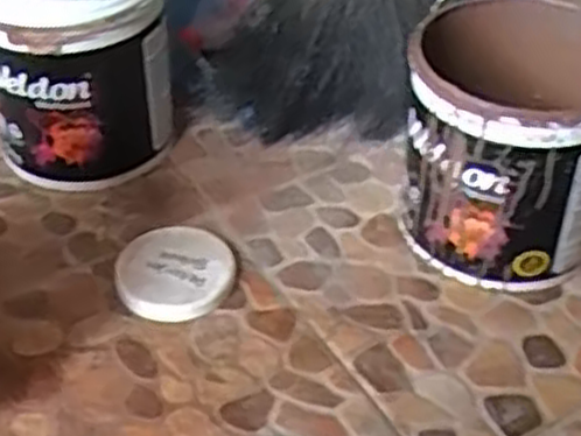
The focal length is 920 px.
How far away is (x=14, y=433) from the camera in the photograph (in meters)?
0.672

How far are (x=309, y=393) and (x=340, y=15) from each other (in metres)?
0.413

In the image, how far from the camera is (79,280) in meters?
0.791

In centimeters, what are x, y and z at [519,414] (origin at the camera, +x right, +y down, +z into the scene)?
(16.7, 14.3, 69.0)

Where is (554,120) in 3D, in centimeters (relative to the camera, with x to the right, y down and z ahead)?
(18.6, -6.9, 65.3)

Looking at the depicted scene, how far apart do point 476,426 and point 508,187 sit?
17.8 cm

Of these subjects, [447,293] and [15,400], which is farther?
[447,293]

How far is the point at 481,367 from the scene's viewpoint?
71.7 cm

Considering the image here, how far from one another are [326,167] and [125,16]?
0.253m

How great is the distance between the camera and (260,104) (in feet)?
3.038

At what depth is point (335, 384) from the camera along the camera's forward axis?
70.3 cm

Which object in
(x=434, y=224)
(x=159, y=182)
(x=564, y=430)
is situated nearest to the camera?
(x=564, y=430)

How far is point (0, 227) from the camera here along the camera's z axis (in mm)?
827

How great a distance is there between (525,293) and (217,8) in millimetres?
441

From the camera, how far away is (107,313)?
2.458 feet

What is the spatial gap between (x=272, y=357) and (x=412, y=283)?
143mm

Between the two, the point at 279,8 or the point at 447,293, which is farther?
the point at 279,8

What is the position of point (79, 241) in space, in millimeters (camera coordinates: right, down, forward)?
(-189, 22, 816)

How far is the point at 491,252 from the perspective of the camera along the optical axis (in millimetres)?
751

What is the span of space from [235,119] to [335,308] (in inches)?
10.08

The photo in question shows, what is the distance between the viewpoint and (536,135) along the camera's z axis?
66.6 cm

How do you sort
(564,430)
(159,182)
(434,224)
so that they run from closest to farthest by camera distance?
(564,430) < (434,224) < (159,182)

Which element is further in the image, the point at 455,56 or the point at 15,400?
the point at 455,56
